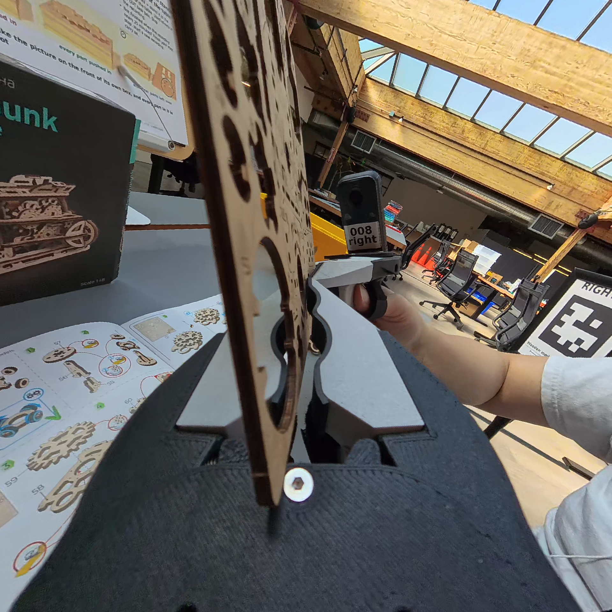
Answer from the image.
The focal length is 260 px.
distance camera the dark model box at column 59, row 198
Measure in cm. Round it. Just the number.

20

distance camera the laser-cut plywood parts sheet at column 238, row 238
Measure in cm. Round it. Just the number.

5

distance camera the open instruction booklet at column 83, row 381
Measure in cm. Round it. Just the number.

17

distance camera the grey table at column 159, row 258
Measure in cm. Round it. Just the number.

38

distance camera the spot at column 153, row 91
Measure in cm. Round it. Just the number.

37

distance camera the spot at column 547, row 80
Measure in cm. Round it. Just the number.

307

